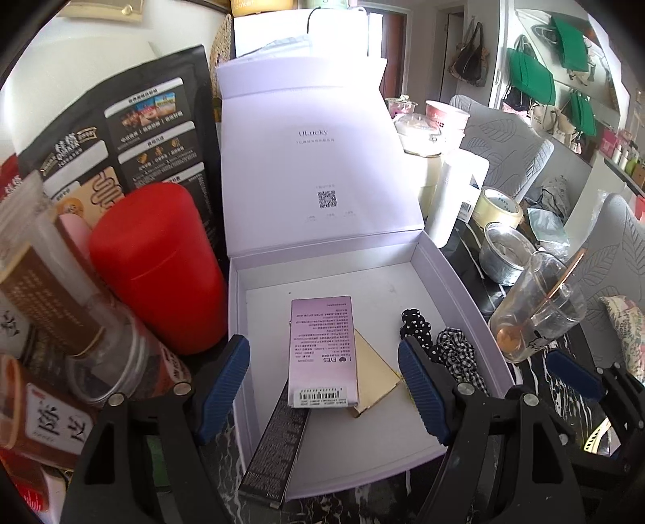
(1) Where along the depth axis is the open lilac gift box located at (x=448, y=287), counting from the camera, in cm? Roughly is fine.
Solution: That's 24 centimeters.
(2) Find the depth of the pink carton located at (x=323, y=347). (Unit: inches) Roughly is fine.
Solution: Approximately 7 inches.
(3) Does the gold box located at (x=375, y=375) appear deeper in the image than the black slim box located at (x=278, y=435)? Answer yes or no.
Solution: yes
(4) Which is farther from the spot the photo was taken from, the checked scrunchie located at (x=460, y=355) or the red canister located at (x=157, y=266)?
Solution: the checked scrunchie
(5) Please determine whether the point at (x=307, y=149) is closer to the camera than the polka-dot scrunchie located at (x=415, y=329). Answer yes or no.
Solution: no
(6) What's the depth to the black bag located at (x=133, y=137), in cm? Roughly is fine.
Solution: Maybe 16 centimeters.
